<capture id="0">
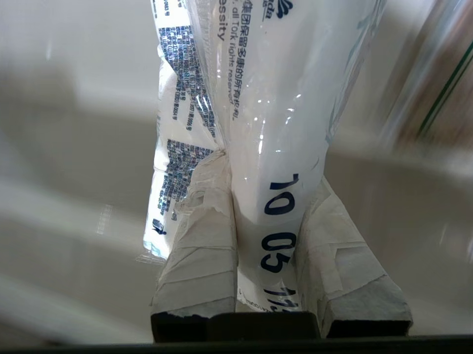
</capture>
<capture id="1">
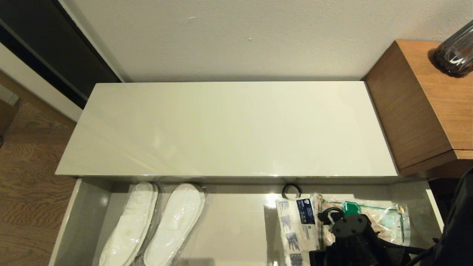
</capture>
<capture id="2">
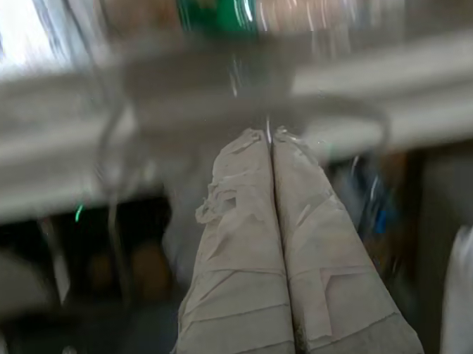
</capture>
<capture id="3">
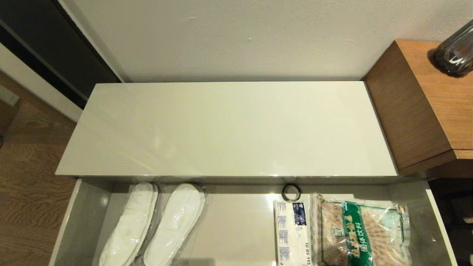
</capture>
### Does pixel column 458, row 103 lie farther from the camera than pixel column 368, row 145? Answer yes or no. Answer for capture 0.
no

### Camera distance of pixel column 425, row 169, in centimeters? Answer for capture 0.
25.1 cm

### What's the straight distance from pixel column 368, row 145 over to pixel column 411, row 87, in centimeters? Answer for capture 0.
5.5 cm

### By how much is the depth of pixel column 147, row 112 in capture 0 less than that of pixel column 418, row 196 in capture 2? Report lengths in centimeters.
73.8 cm

